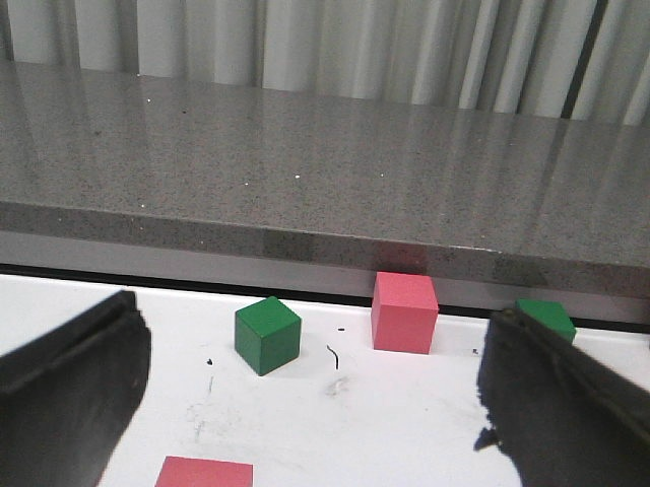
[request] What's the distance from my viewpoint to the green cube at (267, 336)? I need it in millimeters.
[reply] Roughly 464 mm.
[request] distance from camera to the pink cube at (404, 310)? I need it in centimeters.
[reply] Roughly 50.2 cm.
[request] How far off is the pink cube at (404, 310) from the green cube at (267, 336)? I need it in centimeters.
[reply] Roughly 14.0 cm.
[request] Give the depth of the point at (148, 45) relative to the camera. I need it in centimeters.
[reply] Roughly 106.8 cm.
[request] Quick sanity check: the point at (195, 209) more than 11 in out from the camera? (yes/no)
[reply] Yes.
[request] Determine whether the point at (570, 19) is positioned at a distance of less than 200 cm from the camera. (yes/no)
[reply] Yes.
